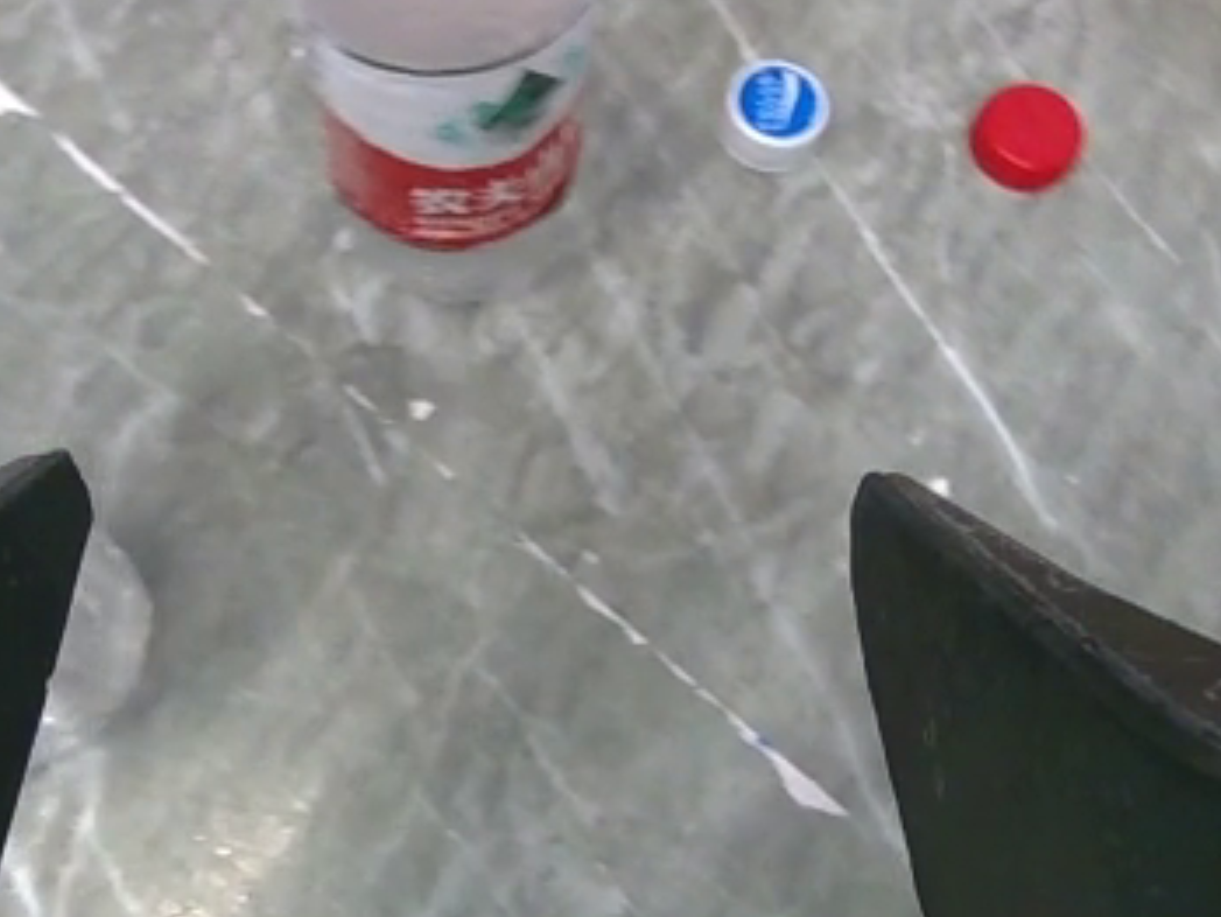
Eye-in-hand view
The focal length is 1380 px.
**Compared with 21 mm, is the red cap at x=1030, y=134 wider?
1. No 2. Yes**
2.

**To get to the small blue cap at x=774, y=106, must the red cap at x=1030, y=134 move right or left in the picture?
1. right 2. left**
2.

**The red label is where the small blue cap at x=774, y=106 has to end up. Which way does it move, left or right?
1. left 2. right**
1.

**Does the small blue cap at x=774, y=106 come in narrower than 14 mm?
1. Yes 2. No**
2.

